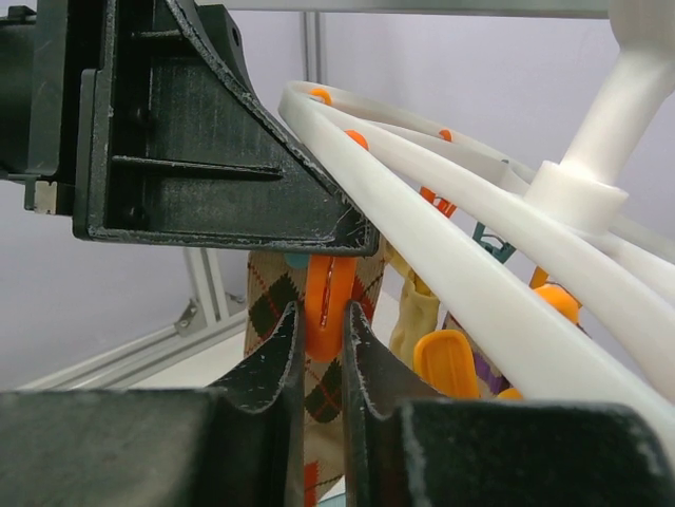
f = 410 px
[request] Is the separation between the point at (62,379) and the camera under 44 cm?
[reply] No
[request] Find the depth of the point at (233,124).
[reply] I'd say 13.1 cm.
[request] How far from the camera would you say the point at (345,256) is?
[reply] Roughly 12.9 cm.
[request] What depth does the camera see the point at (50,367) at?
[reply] Estimated at 68.1 cm.
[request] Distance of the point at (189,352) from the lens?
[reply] Roughly 64.5 cm.
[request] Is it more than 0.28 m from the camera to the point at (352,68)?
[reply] Yes
